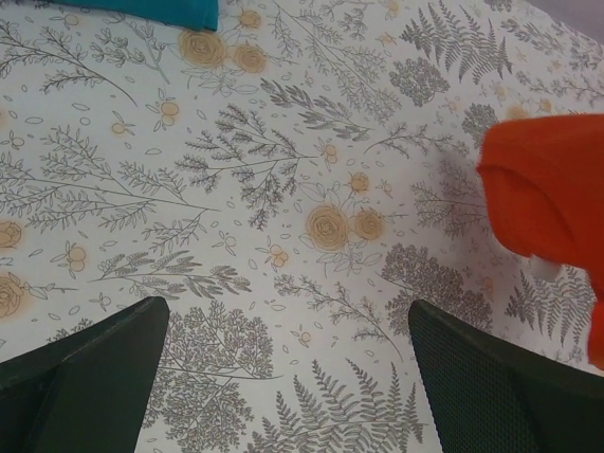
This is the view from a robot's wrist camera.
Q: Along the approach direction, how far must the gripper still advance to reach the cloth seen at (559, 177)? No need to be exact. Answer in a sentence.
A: That'd be 0.17 m.
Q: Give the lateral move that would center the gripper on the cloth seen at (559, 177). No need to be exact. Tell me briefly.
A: From here, 0.21 m right.
